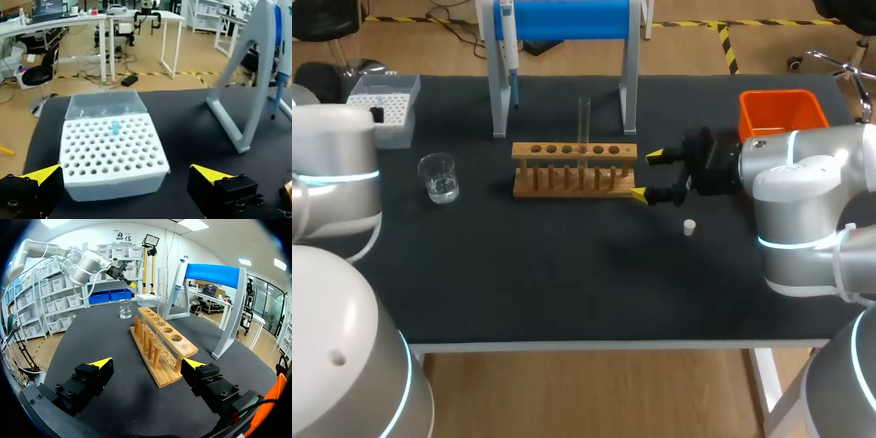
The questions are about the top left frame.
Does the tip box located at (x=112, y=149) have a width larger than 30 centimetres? no
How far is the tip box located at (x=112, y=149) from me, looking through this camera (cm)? I'd say 21.0 centimetres.
